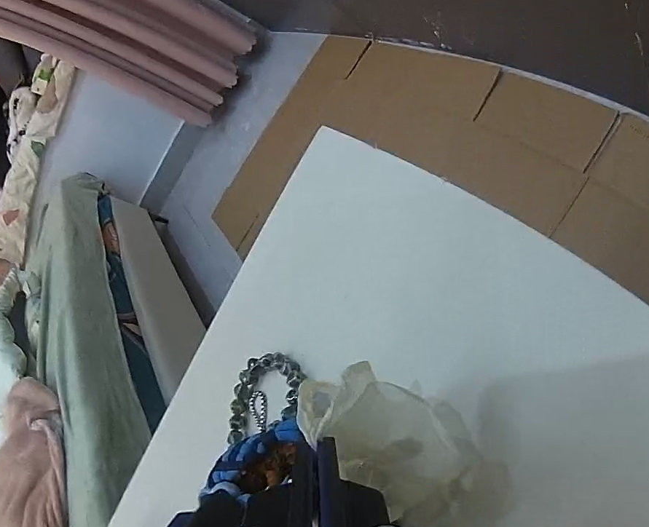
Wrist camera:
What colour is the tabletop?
The tabletop is white.
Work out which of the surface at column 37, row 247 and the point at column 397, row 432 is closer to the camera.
point at column 397, row 432
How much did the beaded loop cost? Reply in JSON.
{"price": null, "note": "can't tell from the photo"}
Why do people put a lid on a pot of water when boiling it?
A lid traps heat, so the water boils faster.
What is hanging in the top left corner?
It looks like a pleated curtain.
